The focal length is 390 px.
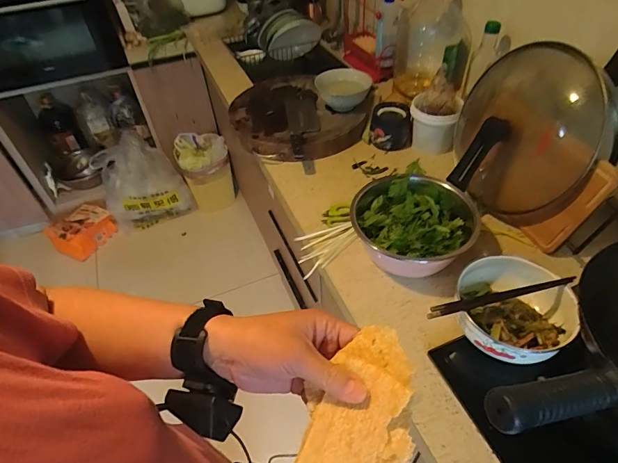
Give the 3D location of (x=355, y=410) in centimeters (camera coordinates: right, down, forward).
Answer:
(3.4, 13.1, 28.5)

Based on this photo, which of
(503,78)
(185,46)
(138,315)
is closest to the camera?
(138,315)

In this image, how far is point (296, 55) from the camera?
1554mm

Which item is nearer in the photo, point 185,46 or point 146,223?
point 185,46

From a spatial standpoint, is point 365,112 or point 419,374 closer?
point 419,374

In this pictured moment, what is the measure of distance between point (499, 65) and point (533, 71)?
0.112m

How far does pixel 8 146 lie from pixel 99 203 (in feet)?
1.410

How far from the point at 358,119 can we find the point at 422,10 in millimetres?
336

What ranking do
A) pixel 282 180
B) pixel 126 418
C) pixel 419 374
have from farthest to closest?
pixel 282 180, pixel 419 374, pixel 126 418

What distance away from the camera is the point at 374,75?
127.7cm

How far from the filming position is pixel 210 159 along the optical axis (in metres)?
1.838

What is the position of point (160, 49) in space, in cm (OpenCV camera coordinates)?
(-60.1, -73.9, 158.1)

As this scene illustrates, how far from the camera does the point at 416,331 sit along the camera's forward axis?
2.176 feet

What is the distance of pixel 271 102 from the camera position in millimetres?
1103

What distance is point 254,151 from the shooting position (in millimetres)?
1009

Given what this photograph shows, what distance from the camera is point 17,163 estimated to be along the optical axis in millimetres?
1771

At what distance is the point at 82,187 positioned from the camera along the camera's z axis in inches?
76.93

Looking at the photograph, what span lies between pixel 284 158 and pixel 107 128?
1.609 meters

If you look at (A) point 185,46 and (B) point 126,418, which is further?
(A) point 185,46

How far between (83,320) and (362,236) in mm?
483

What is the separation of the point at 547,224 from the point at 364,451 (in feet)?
2.148

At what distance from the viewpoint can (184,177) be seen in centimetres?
180.0

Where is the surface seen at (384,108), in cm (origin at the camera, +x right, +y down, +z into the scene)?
(19.6, -31.9, 101.6)
